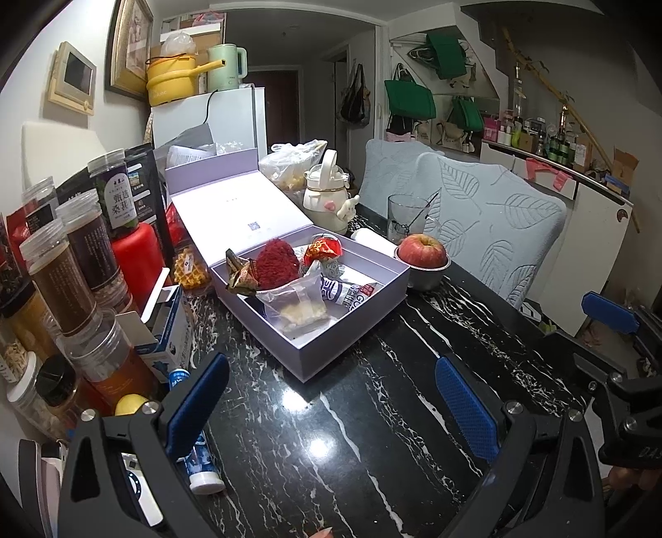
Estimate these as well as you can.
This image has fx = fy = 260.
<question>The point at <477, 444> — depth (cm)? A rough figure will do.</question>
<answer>6</answer>
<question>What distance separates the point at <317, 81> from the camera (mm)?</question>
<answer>2748</answer>
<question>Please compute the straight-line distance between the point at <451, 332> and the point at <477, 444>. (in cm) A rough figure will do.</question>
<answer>29</answer>
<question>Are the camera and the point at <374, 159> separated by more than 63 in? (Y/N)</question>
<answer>N.</answer>
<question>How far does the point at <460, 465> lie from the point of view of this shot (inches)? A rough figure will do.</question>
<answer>7</answer>
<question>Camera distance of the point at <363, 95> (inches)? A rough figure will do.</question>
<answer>73</answer>
